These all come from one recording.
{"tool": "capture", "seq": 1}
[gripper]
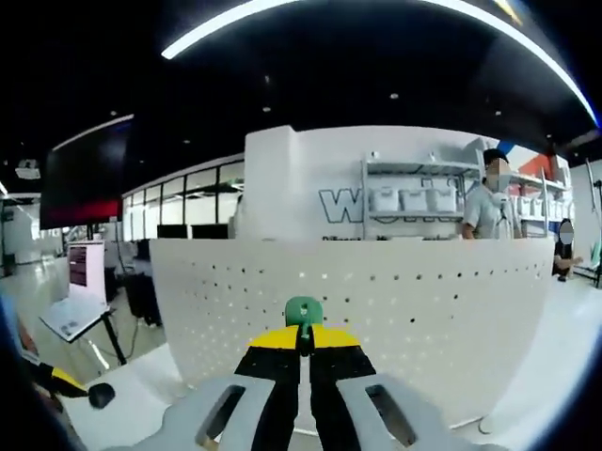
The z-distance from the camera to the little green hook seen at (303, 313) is 0.12 metres.
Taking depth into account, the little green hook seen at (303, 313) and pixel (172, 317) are 0.33 metres apart.
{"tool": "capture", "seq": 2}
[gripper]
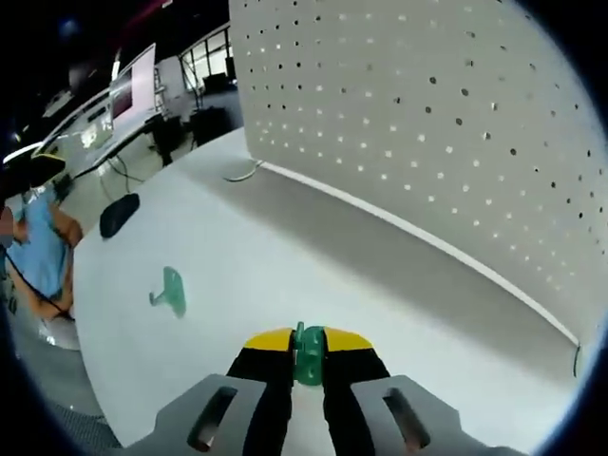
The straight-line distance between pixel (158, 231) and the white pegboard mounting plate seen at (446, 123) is 0.33 metres.
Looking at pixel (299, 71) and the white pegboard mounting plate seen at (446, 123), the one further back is pixel (299, 71).
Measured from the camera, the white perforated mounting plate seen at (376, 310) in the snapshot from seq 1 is 0.20 metres away.
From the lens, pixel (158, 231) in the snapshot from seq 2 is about 0.22 metres away.
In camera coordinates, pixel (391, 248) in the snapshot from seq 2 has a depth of 0.19 metres.
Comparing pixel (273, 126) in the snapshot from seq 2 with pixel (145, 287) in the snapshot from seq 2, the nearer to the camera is pixel (145, 287) in the snapshot from seq 2.
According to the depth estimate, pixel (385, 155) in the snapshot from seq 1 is 2.43 metres from the camera.
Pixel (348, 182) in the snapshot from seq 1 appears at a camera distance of 2.60 metres.
